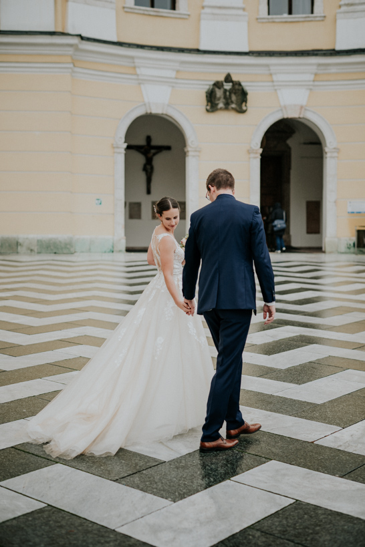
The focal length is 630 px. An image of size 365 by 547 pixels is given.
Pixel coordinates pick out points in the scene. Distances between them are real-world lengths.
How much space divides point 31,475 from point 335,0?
18207 mm

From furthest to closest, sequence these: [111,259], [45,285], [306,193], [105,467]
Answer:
[306,193] > [111,259] > [45,285] > [105,467]

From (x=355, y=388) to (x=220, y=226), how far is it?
2.08 meters

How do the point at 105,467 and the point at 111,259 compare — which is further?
the point at 111,259

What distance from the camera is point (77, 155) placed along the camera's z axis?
17359 millimetres

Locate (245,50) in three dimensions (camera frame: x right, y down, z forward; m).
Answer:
(1.83, -6.48, 18.22)

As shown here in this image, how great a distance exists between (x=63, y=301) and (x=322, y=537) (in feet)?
23.2

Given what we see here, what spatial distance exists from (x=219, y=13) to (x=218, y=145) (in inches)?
147

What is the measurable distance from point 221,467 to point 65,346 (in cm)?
319

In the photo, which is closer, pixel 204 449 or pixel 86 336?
pixel 204 449

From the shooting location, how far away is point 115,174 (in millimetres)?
17828

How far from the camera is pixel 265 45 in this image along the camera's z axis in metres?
18.3

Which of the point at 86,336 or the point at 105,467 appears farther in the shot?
the point at 86,336

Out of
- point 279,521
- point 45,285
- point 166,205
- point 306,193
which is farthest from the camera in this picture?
point 306,193

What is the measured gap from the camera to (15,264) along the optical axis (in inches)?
580

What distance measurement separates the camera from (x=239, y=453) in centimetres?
358

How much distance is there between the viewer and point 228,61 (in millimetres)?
18125

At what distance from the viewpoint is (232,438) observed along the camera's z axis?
378 cm

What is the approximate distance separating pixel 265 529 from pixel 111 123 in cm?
1620

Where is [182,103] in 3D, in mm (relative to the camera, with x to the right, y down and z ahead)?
(10, -4997, 18391)

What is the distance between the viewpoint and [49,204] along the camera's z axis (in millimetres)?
16875

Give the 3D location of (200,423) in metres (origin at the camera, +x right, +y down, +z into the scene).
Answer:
(0.11, 0.96, 4.02)

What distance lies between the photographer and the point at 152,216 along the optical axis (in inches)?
899
